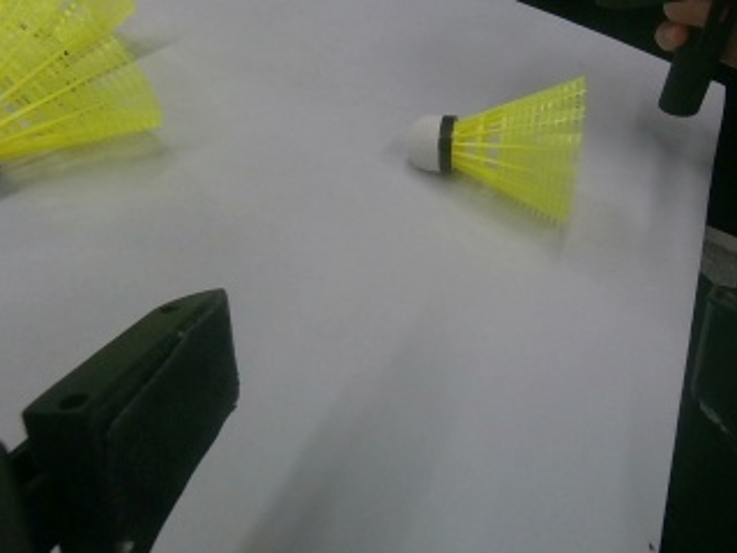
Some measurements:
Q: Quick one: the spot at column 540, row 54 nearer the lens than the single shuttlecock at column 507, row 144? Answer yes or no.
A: no
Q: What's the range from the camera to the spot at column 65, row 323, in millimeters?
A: 162mm
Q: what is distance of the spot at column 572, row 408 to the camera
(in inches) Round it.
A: 7in
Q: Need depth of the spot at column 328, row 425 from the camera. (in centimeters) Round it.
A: 15cm
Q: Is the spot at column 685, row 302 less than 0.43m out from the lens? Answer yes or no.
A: yes
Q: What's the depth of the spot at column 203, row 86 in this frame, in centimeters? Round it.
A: 26cm
